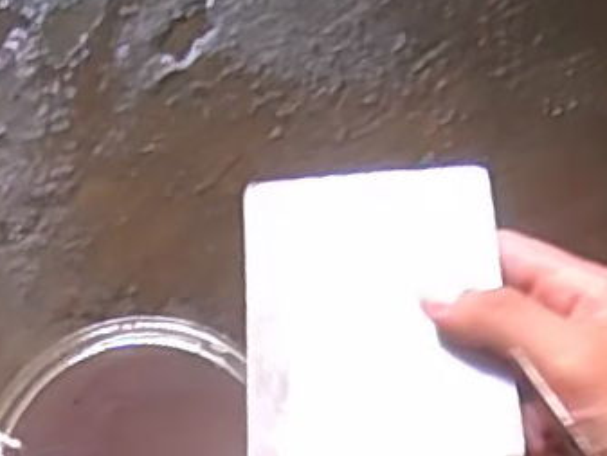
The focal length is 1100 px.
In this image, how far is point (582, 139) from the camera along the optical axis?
2.552 ft

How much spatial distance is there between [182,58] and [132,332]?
1.053ft

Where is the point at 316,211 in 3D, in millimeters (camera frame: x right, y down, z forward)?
(5, -6, 437)

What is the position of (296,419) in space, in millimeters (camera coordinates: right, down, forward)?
(-3, 69, 397)

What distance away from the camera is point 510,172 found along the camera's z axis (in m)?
0.777

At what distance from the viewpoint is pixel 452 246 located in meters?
0.407

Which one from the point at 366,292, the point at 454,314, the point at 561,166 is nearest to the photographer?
the point at 454,314

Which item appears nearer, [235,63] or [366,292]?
[366,292]

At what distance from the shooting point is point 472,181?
0.416 m

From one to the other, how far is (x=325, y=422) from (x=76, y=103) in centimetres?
47.7

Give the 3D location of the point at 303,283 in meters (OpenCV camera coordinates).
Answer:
(0.000, 0.022, 0.424)

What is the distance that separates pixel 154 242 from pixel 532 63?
302 millimetres

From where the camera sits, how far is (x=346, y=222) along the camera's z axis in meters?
0.431

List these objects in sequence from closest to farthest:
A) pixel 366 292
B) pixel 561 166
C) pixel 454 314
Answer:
pixel 454 314, pixel 366 292, pixel 561 166

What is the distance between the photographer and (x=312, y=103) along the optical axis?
0.801 meters

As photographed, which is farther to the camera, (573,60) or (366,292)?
(573,60)

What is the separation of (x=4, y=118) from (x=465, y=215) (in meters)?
0.487

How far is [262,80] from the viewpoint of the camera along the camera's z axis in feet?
2.650

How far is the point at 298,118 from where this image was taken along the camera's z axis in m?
0.799

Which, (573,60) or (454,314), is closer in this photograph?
(454,314)

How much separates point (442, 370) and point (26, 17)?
0.555 m

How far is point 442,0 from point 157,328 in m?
0.392

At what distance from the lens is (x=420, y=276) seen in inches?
16.03
